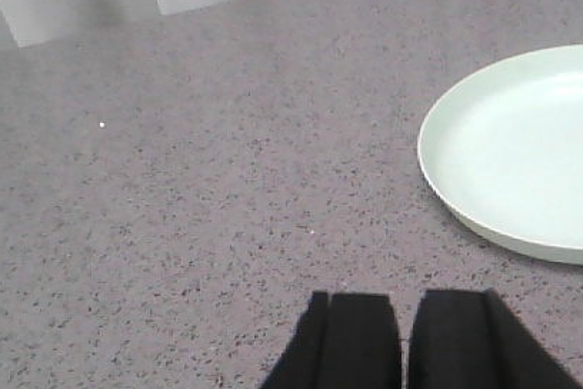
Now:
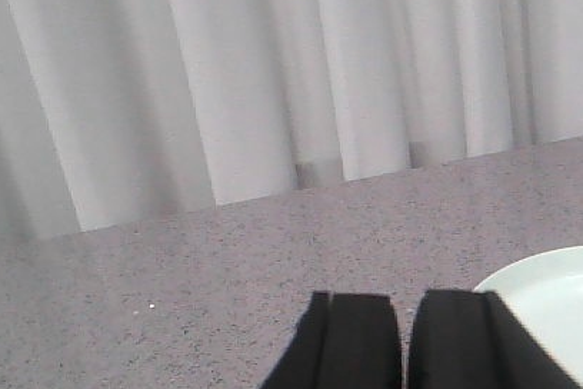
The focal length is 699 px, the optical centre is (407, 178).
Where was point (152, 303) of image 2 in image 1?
[102, 122]
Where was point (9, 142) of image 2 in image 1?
out of view
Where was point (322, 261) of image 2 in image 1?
[280, 72]
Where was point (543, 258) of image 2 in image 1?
[514, 62]
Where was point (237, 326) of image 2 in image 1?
[195, 144]
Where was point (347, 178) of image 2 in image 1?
out of view
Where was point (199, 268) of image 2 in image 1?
[149, 83]
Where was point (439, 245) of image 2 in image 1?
[404, 52]
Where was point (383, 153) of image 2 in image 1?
out of view
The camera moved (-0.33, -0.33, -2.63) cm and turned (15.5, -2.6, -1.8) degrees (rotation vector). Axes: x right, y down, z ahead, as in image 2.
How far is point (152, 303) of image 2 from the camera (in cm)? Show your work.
Match in image 1: (102, 122)
Lens distortion: small
Without the rotation = (102, 122) rotated by (-15.5, 2.6, 1.8) degrees = (134, 303)
Disparity in x = 134 - 152 = -18 px
Pixels from centre = 134 - 407 = -273 px
Depth = (focal length × move right - pixels from centre × move ahead) / disparity = (699 × (-0.33) - (-273) × (-2.63)) / (-18) = (-230.67 - 717.99) / (-18) = -948.66 / (-18) = 52.7 cm
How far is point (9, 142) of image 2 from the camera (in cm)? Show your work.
Match in image 1: out of view, so can't triangulate
Depth ≈ 69.6 cm
